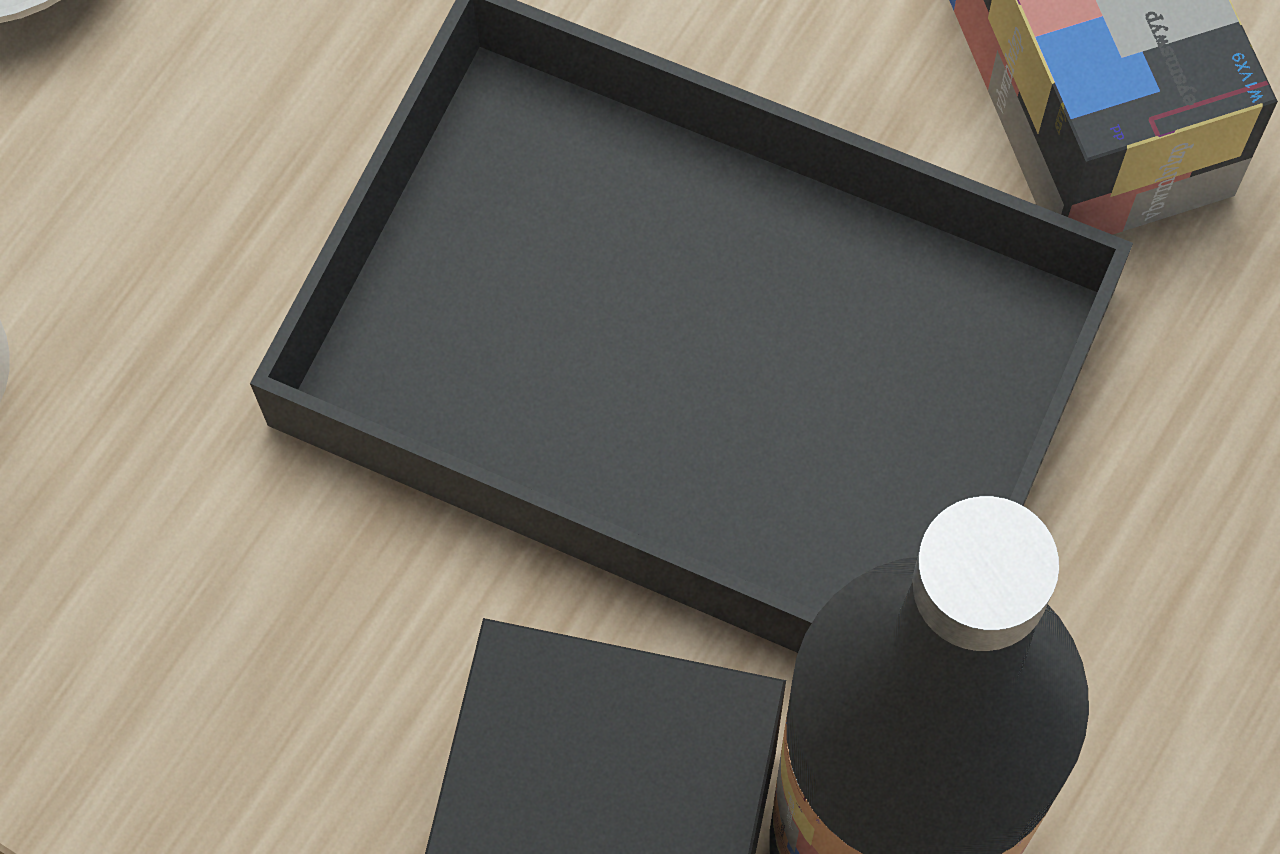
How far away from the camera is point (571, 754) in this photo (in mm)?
765

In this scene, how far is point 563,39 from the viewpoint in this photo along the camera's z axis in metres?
0.915

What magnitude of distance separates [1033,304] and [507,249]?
0.601 feet

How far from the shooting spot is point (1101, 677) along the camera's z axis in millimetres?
868

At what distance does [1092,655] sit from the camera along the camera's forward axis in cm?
87.1

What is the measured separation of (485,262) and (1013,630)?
0.391 meters

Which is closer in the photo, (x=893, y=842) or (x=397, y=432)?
(x=893, y=842)

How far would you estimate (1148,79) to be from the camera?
86.2 cm

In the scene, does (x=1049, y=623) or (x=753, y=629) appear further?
(x=753, y=629)

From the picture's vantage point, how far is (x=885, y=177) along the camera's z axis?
90.3 cm

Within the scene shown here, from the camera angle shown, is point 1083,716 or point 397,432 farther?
point 397,432

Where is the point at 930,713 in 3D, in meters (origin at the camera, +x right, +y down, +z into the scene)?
(0.069, 0.068, 0.626)

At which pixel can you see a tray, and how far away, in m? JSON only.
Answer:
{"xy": [679, 322], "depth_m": 0.911}

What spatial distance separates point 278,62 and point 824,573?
27.3 cm

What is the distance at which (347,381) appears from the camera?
35.64 inches

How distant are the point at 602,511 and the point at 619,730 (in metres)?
0.135

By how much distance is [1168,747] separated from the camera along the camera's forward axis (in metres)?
0.860

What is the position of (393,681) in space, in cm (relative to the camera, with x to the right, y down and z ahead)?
(-8.1, 8.4, 87.1)
